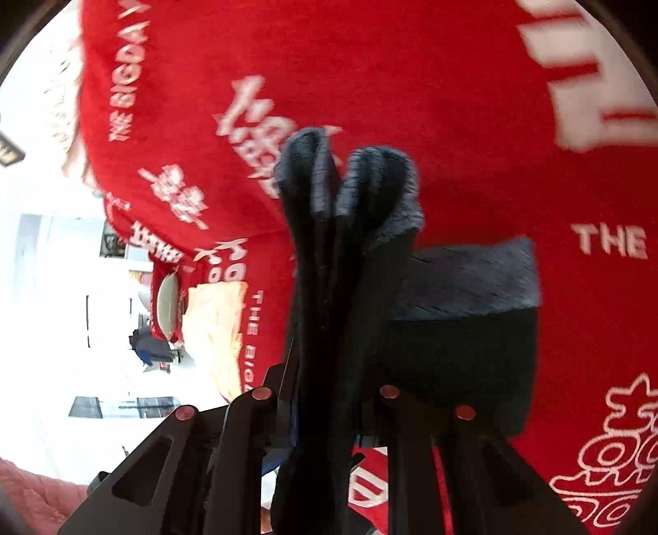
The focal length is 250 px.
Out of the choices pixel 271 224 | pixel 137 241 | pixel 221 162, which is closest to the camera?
pixel 221 162

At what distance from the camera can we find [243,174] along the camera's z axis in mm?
366

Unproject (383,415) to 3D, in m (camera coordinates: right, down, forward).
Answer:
(0.019, 0.043, 0.073)

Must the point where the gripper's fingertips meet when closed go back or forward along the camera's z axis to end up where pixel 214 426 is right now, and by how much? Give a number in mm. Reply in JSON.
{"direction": "back", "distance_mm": 65}

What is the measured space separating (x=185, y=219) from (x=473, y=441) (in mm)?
748

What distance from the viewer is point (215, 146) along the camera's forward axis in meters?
0.322

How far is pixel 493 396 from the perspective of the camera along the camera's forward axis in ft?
0.449

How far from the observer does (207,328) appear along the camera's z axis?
772 millimetres

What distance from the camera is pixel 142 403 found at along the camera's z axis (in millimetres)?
3527

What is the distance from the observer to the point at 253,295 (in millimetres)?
571

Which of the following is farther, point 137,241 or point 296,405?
point 137,241

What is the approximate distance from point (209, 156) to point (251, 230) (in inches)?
9.37

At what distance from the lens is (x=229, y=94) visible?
0.735ft

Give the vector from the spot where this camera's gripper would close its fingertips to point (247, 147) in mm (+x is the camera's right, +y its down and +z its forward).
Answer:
(-107, -222, 171)

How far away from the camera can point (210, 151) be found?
13.12 inches

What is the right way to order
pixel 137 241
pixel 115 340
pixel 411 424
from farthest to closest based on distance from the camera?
pixel 115 340, pixel 137 241, pixel 411 424

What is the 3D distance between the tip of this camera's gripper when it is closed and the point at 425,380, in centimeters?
10.3

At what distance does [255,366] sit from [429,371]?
423mm

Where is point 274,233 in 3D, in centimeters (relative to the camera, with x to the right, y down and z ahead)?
(-11.8, -11.5, 57.8)

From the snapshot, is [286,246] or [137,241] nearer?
[286,246]

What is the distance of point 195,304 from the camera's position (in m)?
0.963

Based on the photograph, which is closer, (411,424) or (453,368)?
(411,424)

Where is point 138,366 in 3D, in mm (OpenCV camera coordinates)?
(-3640, 1634, 3739)

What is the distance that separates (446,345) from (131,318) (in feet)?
17.883

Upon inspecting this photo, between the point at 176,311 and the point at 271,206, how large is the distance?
126.5 cm

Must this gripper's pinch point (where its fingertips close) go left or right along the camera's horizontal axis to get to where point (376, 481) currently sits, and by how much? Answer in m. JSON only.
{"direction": "right", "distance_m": 0.068}

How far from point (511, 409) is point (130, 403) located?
5.541 metres
